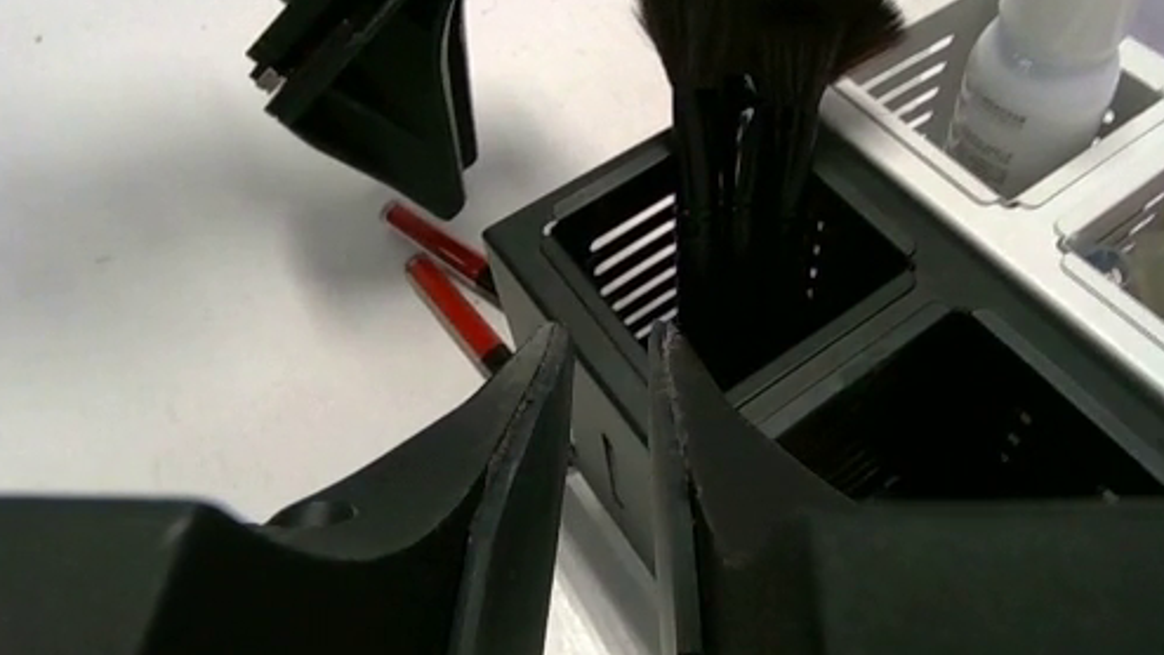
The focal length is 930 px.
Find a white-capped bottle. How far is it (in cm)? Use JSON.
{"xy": [1042, 67], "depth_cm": 26.5}
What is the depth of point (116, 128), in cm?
49.7
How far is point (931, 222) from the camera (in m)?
0.26
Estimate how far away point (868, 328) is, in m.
0.24
